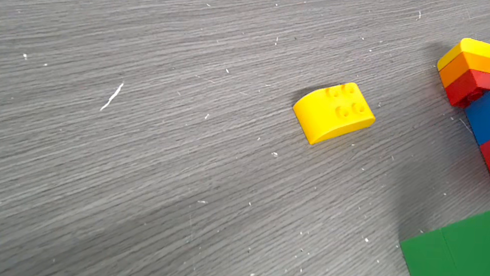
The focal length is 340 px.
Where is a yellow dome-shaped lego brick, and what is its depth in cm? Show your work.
Location: (334, 112)
Opposite edges: (326, 88), (340, 134)
Span in the image = √((340 − 326)² + (134 − 88)²) = 48 px
Real span ≈ 3.4 cm
Depth = focal length × real span ÷ span in the image = 340 × 3.4 ÷ 48 = 24.1 cm
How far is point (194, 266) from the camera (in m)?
0.19
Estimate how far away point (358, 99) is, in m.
0.26
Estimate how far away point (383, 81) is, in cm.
31.6
